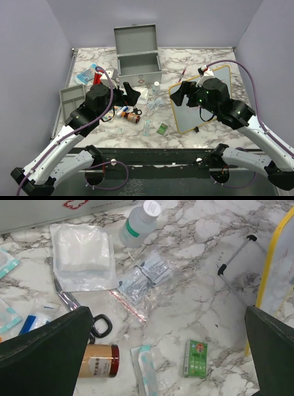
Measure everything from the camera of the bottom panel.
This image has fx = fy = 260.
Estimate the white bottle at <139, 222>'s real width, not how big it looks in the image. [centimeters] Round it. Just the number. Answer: 4
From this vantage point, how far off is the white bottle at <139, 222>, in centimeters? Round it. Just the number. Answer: 39
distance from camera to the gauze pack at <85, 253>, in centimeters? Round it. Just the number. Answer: 40
